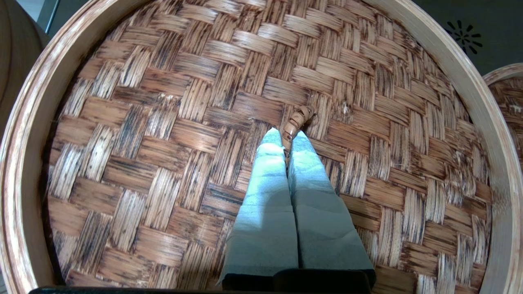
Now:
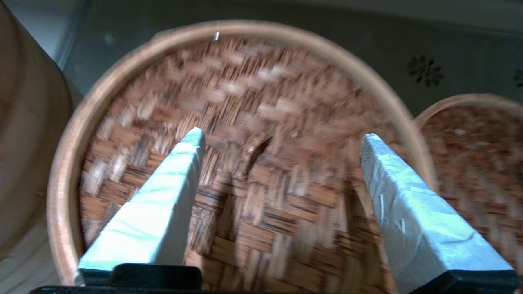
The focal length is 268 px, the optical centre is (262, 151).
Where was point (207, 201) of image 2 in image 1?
[230, 208]
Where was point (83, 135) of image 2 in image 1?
[43, 113]
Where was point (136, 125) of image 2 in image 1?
[120, 97]
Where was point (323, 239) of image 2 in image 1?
[391, 255]
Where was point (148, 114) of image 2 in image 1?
[137, 80]
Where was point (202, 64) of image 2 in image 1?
[208, 9]
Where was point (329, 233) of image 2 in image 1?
[397, 246]
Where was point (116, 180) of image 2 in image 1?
[95, 178]
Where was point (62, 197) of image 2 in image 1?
[15, 208]
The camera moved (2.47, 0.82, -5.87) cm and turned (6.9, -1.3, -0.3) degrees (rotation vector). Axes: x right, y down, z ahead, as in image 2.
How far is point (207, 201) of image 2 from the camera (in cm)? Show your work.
Match in image 1: (230, 208)
Lens distortion: small
Without the rotation = (230, 208) rotated by (-6.9, 1.3, 0.3) degrees = (235, 242)
Disparity in y = 242 − 201 = 41 px
Pixels from centre = 242 − 151 = 91 px
Depth = (focal length × move down − pixels from centre × move ahead) ÷ disparity = (268 × 0.82 − 91 × (-5.87)) ÷ 41 = (219.76 − (-534.17)) ÷ 41 = 753.93 ÷ 41 = 18.4 cm
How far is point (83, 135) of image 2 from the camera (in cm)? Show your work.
Match in image 1: (43, 113)
Lens distortion: small
Without the rotation = (43, 113) rotated by (-6.9, 1.3, 0.3) degrees = (55, 145)
Disparity in x = 55 − 83 = -28 px
Pixels from centre = 55 − 262 = -207 px
Depth = (focal length × move right − pixels from centre × move ahead) ÷ disparity = (268 × 2.47 − (-207) × (-5.87)) ÷ (-28) = (661.96 − 1215.09) ÷ (-28) = -553.13 ÷ (-28) = 19.8 cm
